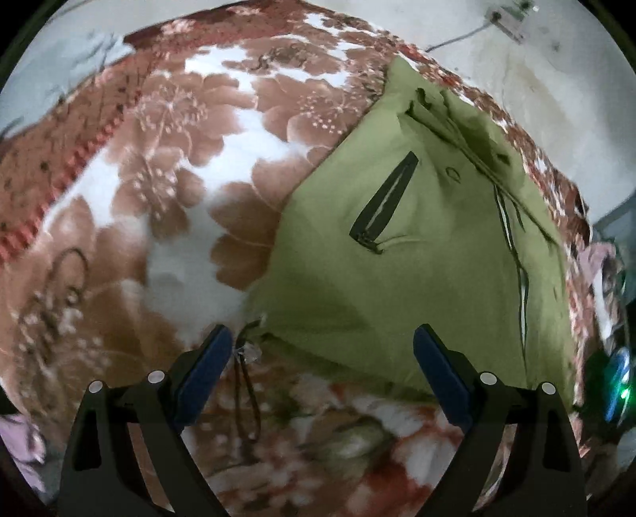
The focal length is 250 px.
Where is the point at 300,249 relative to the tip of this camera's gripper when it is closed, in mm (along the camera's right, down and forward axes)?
(-13, -42, 18)

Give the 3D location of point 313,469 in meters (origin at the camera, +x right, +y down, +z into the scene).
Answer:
(-0.005, 0.116, 0.099)

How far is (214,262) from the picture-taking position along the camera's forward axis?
14.0 centimetres

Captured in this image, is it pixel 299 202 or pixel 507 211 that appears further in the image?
pixel 507 211

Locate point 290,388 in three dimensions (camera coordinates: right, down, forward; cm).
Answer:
(-1.8, 7.0, 12.1)

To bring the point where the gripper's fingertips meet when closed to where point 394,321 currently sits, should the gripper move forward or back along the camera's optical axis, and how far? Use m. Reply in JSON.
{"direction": "forward", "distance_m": 0.024}

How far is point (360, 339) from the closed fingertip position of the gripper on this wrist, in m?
0.03

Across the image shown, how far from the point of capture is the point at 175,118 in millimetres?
176

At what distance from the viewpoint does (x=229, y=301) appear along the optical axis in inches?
5.21

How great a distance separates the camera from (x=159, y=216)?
13.3cm

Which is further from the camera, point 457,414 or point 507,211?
point 507,211

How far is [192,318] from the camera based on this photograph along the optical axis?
11.8 cm

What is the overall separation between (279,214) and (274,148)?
0.08m

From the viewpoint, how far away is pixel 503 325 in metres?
0.21

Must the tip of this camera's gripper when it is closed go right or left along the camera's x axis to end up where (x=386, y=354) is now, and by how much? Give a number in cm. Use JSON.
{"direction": "right", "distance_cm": 4.0}

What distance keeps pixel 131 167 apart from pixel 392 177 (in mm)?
240

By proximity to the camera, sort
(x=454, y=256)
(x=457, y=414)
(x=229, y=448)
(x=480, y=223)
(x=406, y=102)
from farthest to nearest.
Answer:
(x=406, y=102) → (x=480, y=223) → (x=454, y=256) → (x=229, y=448) → (x=457, y=414)

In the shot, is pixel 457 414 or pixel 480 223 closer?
pixel 457 414

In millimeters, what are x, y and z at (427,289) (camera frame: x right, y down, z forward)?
(84, 22, 181)

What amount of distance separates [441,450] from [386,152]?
286mm

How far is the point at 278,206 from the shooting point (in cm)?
17.9

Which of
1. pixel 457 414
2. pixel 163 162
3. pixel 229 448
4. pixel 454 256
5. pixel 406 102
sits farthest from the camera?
pixel 406 102

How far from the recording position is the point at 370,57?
469mm

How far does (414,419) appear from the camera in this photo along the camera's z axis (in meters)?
0.14

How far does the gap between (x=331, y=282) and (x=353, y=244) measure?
0.04m

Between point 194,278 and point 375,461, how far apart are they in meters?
0.16

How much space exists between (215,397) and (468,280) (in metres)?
0.24
